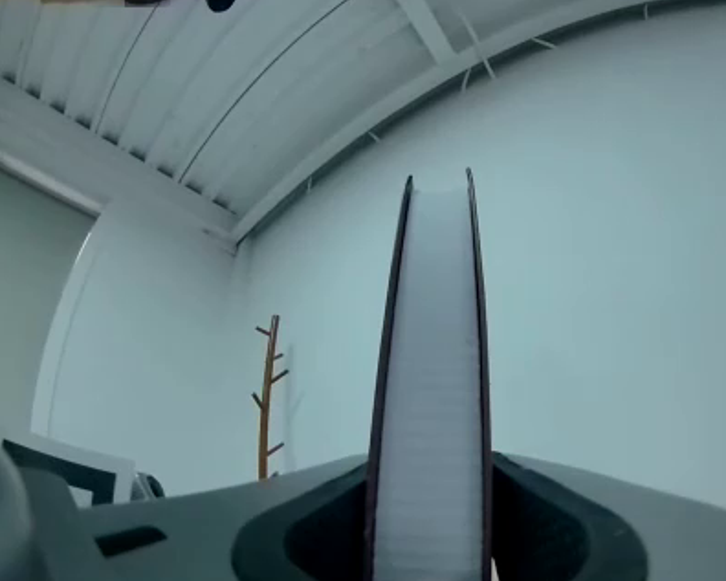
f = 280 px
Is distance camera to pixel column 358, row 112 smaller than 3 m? Yes
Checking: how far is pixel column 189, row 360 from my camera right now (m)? 1.544 m
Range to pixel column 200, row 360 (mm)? 1586 mm
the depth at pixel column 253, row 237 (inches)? 83.6 in
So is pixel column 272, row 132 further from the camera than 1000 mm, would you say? Yes
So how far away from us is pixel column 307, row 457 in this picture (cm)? 101.3 cm
